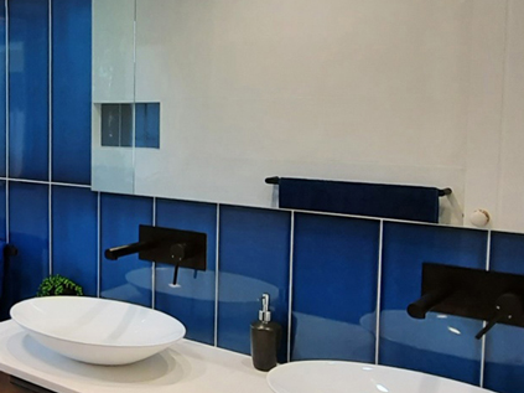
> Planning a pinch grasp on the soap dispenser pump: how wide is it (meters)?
~0.06m.
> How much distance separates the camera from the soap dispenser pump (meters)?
~2.09m.
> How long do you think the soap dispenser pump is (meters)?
~0.16m.
